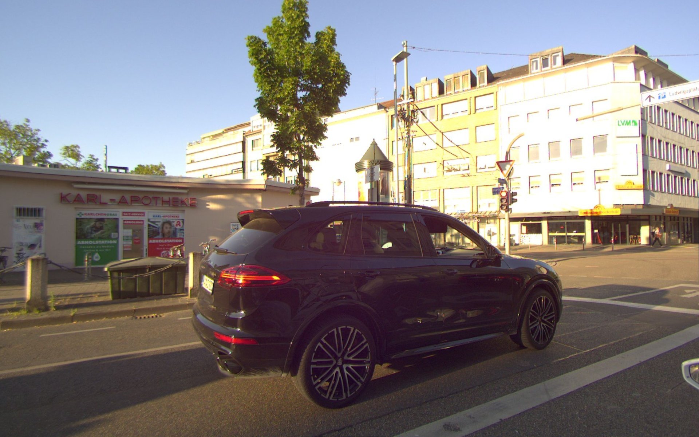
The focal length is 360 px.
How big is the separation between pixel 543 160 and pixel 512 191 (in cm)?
397

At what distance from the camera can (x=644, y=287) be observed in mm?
8661

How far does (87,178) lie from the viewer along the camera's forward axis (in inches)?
602

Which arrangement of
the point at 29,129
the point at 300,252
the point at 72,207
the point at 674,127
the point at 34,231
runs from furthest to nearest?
1. the point at 674,127
2. the point at 29,129
3. the point at 72,207
4. the point at 34,231
5. the point at 300,252

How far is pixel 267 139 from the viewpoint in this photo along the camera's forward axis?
1024cm

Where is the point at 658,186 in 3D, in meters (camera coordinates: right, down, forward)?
(29.73, -3.20, 34.76)

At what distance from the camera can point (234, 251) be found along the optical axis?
289 centimetres

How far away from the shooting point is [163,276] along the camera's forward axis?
8.60 m

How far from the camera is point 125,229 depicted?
53.5 feet

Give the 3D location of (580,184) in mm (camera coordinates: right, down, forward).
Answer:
(21377, -3336, 33558)

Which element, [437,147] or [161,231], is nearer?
[161,231]

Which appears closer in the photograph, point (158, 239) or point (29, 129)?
point (158, 239)

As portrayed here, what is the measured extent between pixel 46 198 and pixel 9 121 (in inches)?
724

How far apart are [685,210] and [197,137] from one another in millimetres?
71317

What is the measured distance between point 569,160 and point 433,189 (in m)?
13.7

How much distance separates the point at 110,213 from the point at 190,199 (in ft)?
11.0

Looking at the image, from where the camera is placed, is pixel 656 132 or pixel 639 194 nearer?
pixel 639 194

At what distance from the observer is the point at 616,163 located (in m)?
31.9

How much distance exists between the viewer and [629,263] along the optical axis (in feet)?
47.5

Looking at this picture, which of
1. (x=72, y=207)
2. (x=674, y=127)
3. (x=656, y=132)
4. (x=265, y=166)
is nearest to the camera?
(x=265, y=166)

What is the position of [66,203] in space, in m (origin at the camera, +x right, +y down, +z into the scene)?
(-12.03, -0.70, 15.09)

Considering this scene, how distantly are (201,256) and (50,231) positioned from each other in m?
16.1

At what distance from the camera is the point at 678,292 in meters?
8.12
